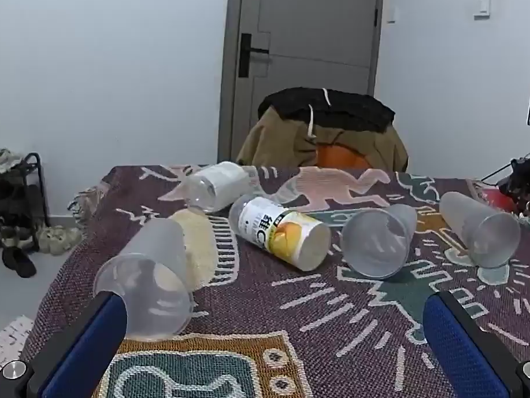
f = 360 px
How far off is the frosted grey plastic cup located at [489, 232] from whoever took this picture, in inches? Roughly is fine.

17 inches

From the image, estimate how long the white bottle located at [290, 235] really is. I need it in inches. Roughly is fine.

5 inches

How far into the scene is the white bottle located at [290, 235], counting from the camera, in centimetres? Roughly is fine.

41 centimetres

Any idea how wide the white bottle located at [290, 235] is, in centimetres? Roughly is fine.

6 centimetres

